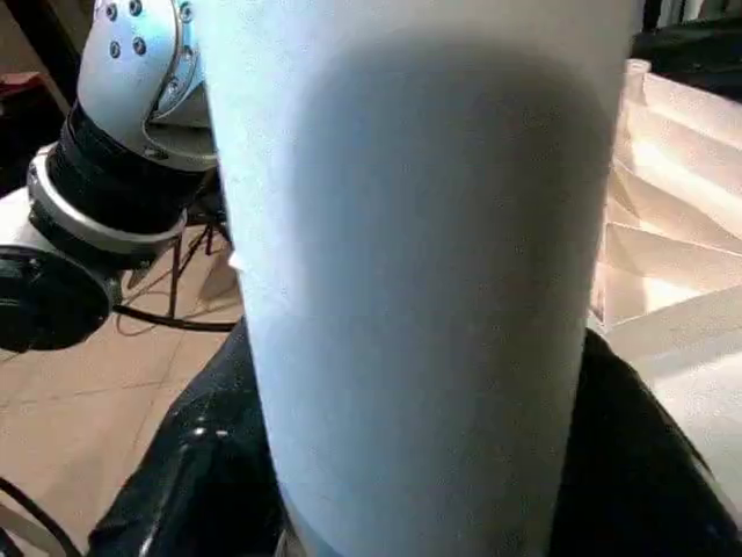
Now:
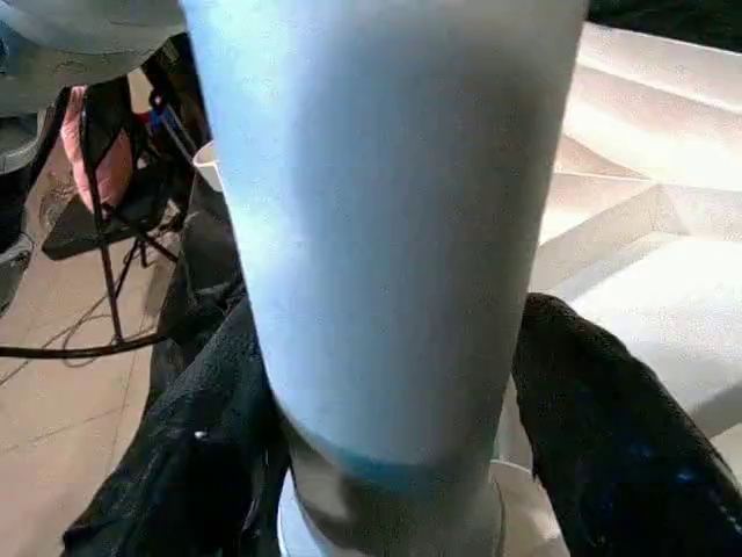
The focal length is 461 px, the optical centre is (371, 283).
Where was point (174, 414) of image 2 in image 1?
on the gripper
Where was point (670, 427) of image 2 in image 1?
on the gripper
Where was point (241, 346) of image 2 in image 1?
on the gripper
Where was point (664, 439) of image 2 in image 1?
on the gripper
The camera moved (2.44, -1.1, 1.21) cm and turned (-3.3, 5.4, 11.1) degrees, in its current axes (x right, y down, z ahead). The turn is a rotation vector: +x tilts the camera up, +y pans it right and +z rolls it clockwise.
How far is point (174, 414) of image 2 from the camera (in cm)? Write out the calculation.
Same point in image 1: it moves with the camera, so can't triangulate
Estimated depth ≈ 6.5 cm
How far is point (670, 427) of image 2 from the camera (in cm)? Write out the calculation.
Same point in image 1: it moves with the camera, so can't triangulate
Estimated depth ≈ 6.2 cm
